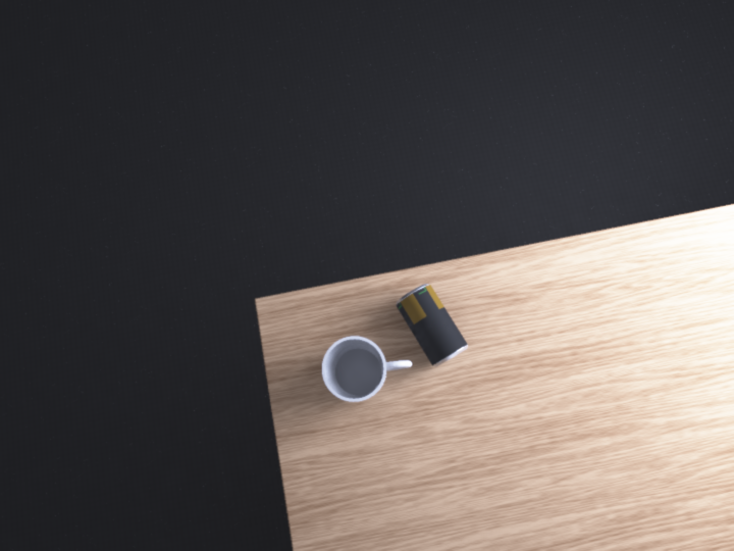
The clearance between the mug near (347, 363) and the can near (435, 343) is 3.2cm.
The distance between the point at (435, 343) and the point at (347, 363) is 15.7cm.
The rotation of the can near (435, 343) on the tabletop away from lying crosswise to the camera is 60°.
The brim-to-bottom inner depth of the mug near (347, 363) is 11.7cm.
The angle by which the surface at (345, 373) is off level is 0°.
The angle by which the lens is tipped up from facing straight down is 12°.
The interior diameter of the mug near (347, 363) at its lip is 8.5cm.
